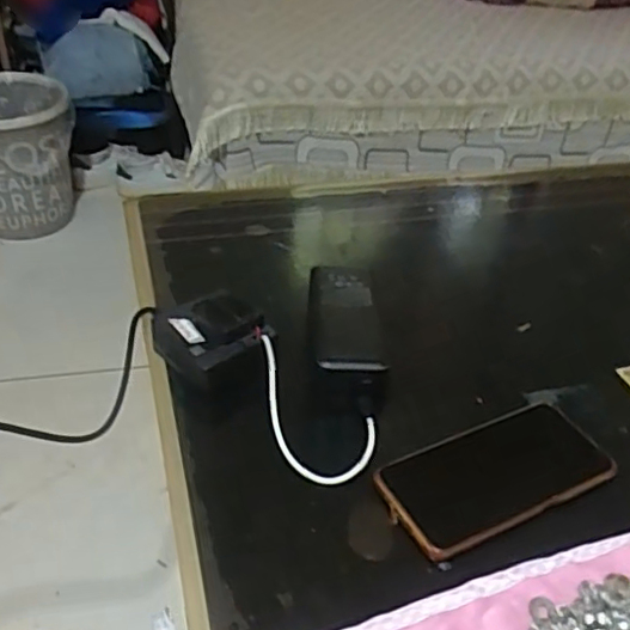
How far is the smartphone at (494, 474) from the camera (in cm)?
49.8
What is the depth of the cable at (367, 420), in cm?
52.7
